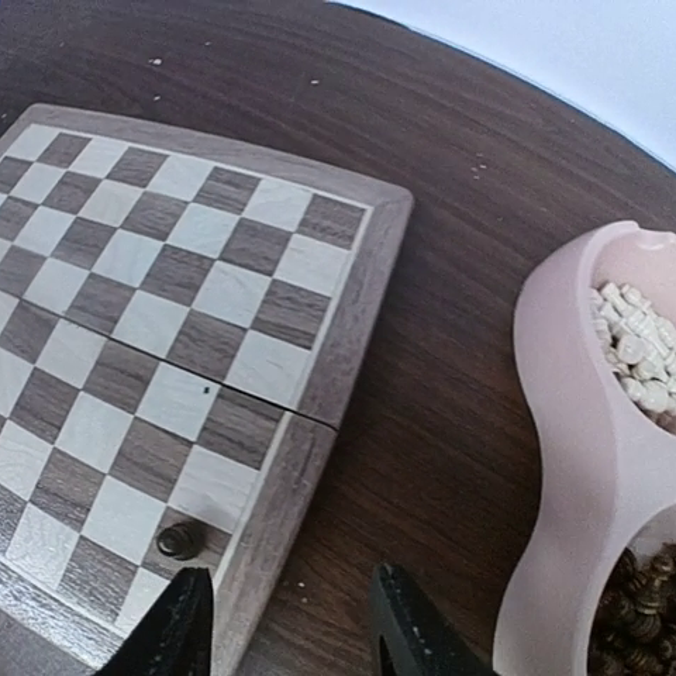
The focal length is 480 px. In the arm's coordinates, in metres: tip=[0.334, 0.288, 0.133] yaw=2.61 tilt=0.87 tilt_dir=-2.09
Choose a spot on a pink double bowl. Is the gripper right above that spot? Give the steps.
Pink double bowl: at (626, 482)
Spot straight below the gripper: (295, 571)
Offset right in the picture: about 0.145 m
Offset up in the picture: about 0.022 m
Picture right, in the arm's axes = (cos(yaw), sin(yaw)) = (cos(2.61), sin(2.61)) = (-0.862, 0.507)
Picture up, in the arm's axes = (-sin(yaw), cos(yaw)) = (-0.507, -0.862)
Move = offset right * picture right + offset up * picture up = 0.145 * (-0.862, 0.507) + 0.022 * (-0.507, -0.862) = (-0.136, 0.055) m
Target = tip + move = (0.334, 0.288) + (-0.136, 0.055) = (0.198, 0.343) m
Length of the move = sqrt((-0.136)^2 + 0.055^2) = 0.147 m
Lined up (within 0.02 m)? 0.147 >= 0.02, so no
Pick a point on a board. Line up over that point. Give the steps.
Board: at (113, 352)
Spot straight below the gripper: (295, 571)
Offset right in the picture: about -0.084 m
Offset up in the picture: about 0.098 m
Picture right, in the arm's axes = (cos(yaw), sin(yaw)) = (cos(2.61), sin(2.61)) = (-0.862, 0.507)
Picture up, in the arm's axes = (-sin(yaw), cos(yaw)) = (-0.507, -0.862)
Move = offset right * picture right + offset up * picture up = -0.084 * (-0.862, 0.507) + 0.098 * (-0.507, -0.862) = (0.023, -0.127) m
Target = tip + move = (0.334, 0.288) + (0.023, -0.127) = (0.357, 0.161) m
Length of the move = sqrt(0.023^2 + (-0.127)^2) = 0.129 m
Lined up already (within 0.02 m)? 0.129 >= 0.02, so no
